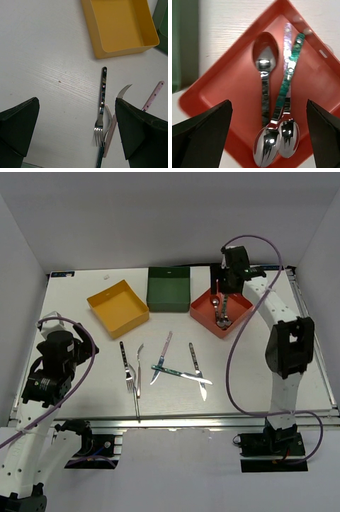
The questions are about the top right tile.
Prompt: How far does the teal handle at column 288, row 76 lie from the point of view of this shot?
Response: 24.9 cm.

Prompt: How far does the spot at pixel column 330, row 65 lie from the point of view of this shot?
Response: 24.0 cm.

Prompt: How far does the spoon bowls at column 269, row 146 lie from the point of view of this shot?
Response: 23.3 cm.

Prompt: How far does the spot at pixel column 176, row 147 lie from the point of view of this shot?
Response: 7.0 cm.

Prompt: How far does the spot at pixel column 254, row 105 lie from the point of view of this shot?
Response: 27.8 cm.

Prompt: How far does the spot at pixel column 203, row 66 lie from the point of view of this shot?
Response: 28.3 cm.

